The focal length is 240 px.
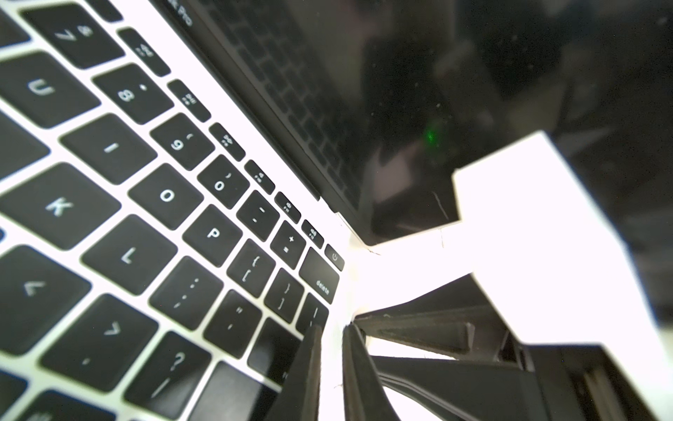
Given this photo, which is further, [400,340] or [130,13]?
[400,340]

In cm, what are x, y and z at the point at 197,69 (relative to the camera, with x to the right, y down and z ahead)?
(-5.5, -5.2, 9.7)

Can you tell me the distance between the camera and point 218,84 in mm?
103

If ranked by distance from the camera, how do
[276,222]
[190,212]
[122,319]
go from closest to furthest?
[122,319] < [190,212] < [276,222]

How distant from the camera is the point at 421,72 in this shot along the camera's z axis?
0.08 metres

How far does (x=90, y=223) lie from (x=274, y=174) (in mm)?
68

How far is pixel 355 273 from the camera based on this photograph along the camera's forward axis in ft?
0.48

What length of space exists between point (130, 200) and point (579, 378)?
5.96 inches

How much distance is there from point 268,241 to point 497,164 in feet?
0.28

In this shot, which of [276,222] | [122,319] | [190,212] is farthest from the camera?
[276,222]

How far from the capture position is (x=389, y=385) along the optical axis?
4.53 inches

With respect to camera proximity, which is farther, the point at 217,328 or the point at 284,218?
the point at 284,218

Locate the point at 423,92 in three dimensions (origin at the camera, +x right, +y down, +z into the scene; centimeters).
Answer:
(3.2, -3.7, 8.2)

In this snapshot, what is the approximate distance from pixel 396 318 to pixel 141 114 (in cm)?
13.5

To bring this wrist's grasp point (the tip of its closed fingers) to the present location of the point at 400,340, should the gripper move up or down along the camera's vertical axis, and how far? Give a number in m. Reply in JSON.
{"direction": "down", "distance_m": 0.024}

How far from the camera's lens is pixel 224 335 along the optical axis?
0.08 metres

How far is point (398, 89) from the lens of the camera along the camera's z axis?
85mm

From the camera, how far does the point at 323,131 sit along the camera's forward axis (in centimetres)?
11.1

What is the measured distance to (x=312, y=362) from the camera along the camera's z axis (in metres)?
0.07

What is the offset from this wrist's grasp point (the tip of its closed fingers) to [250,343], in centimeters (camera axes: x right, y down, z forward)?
(-2.9, -0.5, -1.2)

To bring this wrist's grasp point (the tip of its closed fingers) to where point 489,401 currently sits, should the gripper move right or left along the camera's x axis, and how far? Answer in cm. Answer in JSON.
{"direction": "right", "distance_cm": 5.5}

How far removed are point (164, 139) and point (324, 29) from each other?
6.4 centimetres

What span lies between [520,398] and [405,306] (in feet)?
0.17

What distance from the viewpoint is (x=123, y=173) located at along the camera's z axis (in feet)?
0.23

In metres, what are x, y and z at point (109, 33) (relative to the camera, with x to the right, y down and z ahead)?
(-0.072, -0.052, 0.076)

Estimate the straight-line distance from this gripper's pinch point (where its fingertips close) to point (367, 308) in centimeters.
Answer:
5.8
